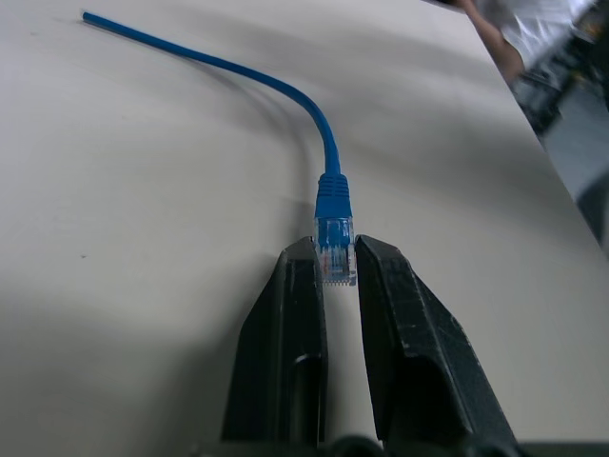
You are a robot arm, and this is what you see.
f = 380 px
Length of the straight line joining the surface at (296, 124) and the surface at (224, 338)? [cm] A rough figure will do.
Somewhere around 12 centimeters.

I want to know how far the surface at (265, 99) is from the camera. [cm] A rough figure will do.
19 centimeters from the camera.

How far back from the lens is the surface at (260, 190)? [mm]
I'd say 137 millimeters.

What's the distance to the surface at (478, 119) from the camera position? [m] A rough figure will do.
The camera is 0.24 meters from the surface at (478, 119).

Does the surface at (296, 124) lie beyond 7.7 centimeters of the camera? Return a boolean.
True

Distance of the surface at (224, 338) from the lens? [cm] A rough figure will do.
It's 9 centimeters away.

